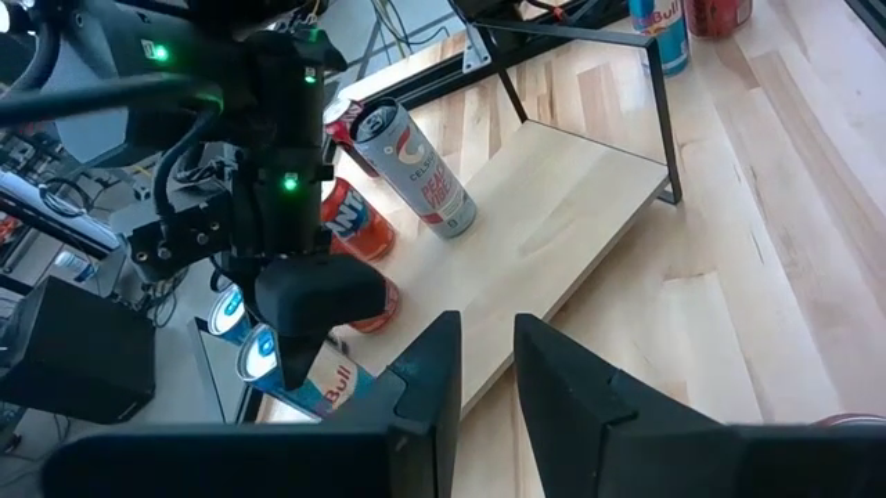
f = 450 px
**Question:** Can you estimate how long the tall can at (392, 144) is?
(A) 63.2cm
(B) 8.1cm
(C) 31.9cm
(D) 16.1cm
**Answer:** D

**Question:** Width of the tall can at (392, 144) please.
(A) 5.3cm
(B) 3.2cm
**Answer:** A

**Question:** the cola can at (342, 111) or the blue-tab can at (339, 381) nearer to camera
(A) the blue-tab can
(B) the cola can
**Answer:** A

**Question:** How far does the tall can at (392, 144) lie from the point of view of this shot?
(A) 39.7cm
(B) 19.9cm
**Answer:** A

